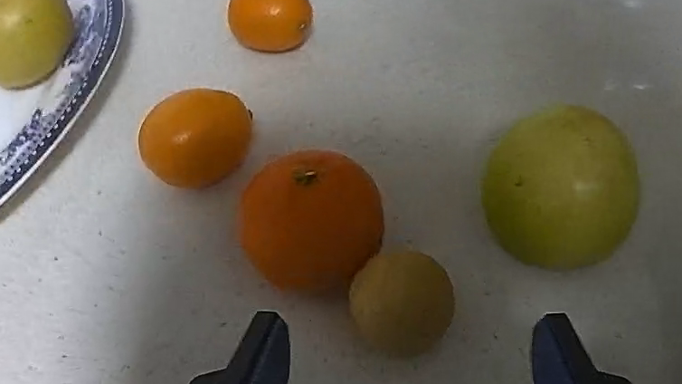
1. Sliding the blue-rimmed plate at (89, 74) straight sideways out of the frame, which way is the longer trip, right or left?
right
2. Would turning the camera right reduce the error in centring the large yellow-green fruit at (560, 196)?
yes
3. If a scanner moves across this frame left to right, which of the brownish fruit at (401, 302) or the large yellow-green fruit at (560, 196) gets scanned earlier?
the brownish fruit
